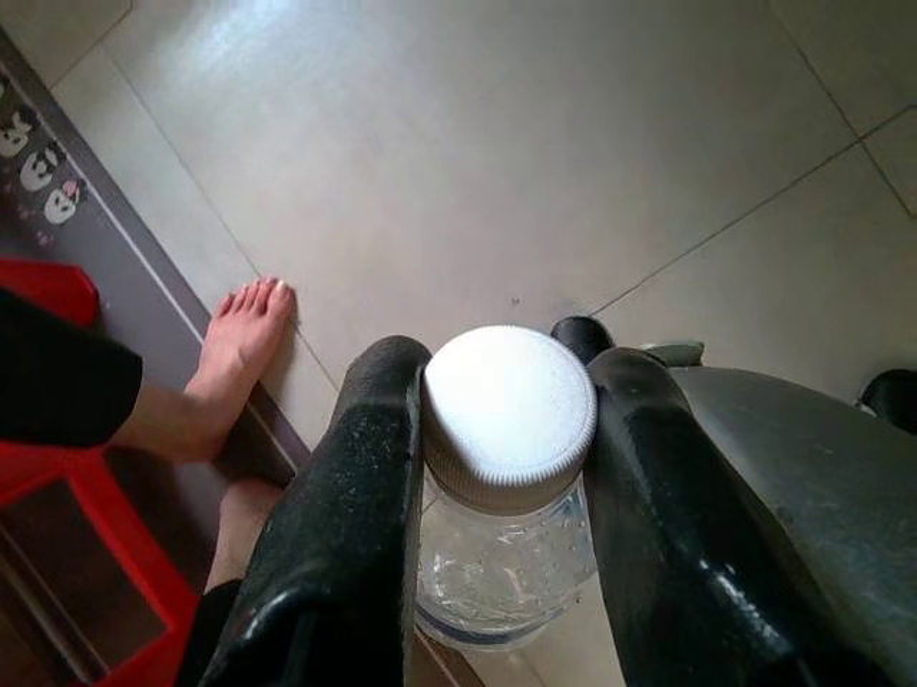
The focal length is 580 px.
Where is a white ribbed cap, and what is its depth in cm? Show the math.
Pixel: (507, 394)
Edges: (509, 327), (509, 513)
Span in the image = 513 - 327 = 186 px
Actual span ≈ 3.0 cm
Distance from the camera = focal length · actual span / span in the image = 580 · 3.0 / 186 = 9.4 cm
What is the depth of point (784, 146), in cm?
57.4
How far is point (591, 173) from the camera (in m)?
0.606
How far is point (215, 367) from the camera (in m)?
0.633
